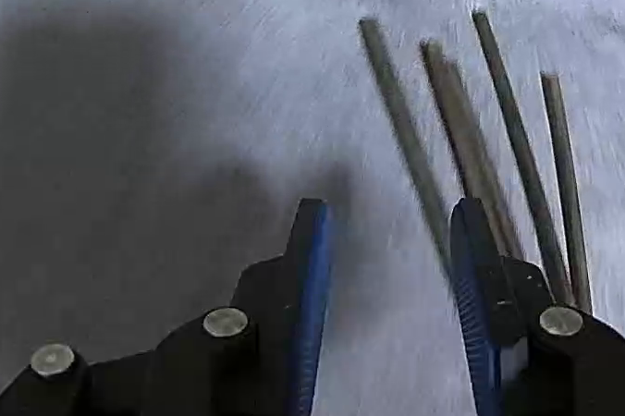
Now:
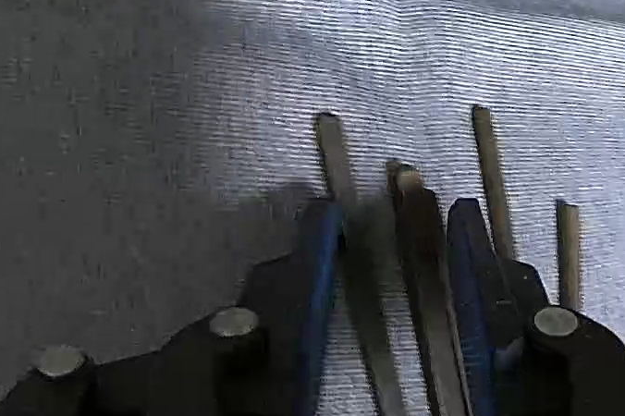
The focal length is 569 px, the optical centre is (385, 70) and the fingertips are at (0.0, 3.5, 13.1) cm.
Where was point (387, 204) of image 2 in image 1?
[418, 67]
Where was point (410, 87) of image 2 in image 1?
out of view
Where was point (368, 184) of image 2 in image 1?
[406, 57]
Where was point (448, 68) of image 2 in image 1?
out of view
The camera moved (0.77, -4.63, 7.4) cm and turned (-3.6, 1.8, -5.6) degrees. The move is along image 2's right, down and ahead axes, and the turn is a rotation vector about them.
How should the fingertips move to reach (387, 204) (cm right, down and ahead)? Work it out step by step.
Match in image 1: (418, 67)
Lens distortion: small
Without the rotation = (418, 67) rotated by (3.6, -1.8, 5.6) degrees = (402, 34)
Parallax in y = 34 − 204 = -170 px
Pixels from centre = 34 − 70 = -36 px
Depth = (focal length × move down − pixels from centre × move ahead) ÷ parallax = (569 × (-4.63) − (-36) × 7.4) ÷ (-170) = (-2634.47 − (-266.4)) ÷ (-170) = -2368.07 ÷ (-170) = 13.9 cm
Right of the camera = (x − centre x) × depth ÷ focal length = (387 − 385) × 13.9 ÷ 569 = 0.0 cm
Down from the camera = (y − centre y) × depth ÷ focal length = (204 − 70) × 13.9 ÷ 569 = 3.3 cm
From the fingertips = (right, down, depth) − fingertips = (0.0, 3.3, 13.9) − (0.0, 3.5, 13.1) = (0.0, -0.2, 0.8) cm
If I closed now, would that point be between the fingertips? maybe
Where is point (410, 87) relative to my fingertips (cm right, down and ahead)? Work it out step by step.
Match in image 1: out of view, so can't triangulate
Estimated depth ≈ 15.4 cm
Right of the camera = (x − centre x) × depth ÷ focal length = (410 − 385) × 15.4 ÷ 569 = 0.7 cm
Down from the camera = (y − centre y) × depth ÷ focal length = (87 − 70) × 15.4 ÷ 569 = 0.5 cm
From the fingertips = (right, down, depth) − fingertips = (0.7, 0.5, 15.4) − (0.0, 3.5, 13.1) = (0.7, -3.0, 2.3) cm
If I closed now, would that point be between the fingertips? no
